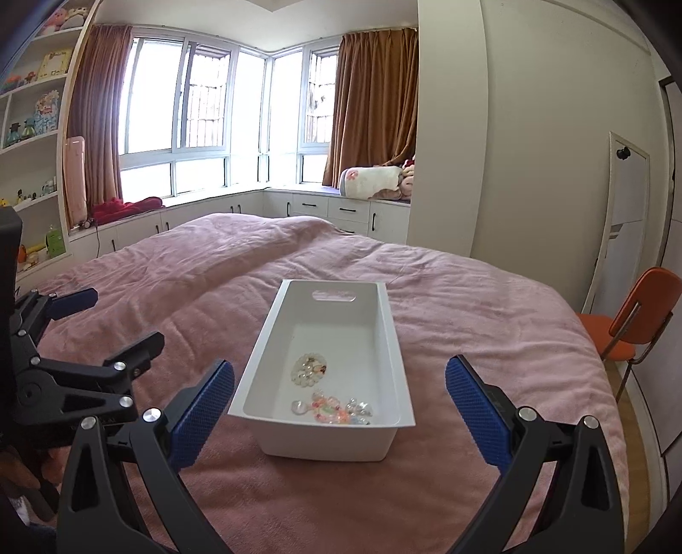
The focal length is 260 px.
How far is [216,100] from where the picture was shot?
6.743 feet

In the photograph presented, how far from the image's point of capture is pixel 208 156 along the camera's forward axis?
7.160ft

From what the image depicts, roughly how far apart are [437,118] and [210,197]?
1674mm

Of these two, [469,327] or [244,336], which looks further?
[469,327]

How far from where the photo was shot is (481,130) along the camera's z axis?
40.40 inches

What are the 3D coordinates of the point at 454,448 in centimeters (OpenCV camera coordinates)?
(14.3, 20.8, 25.9)

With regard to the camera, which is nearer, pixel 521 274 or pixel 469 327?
pixel 469 327

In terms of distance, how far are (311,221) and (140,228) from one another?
1.235 meters

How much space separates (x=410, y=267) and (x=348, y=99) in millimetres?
1988

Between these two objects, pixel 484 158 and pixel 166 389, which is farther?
pixel 484 158

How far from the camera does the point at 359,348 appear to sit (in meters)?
0.453

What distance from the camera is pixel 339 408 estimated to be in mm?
337

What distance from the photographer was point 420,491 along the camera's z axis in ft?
0.696

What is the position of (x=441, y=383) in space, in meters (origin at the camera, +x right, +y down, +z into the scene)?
(0.155, 0.155, 0.362)

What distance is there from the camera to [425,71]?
1.015m

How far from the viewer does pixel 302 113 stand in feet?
7.913

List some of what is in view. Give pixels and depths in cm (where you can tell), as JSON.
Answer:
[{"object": "pink bed", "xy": [213, 273], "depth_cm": 60.3}, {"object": "white tray", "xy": [324, 307], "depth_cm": 49.0}, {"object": "round beaded bracelet", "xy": [309, 369]}]

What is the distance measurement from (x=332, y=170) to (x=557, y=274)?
2.088m
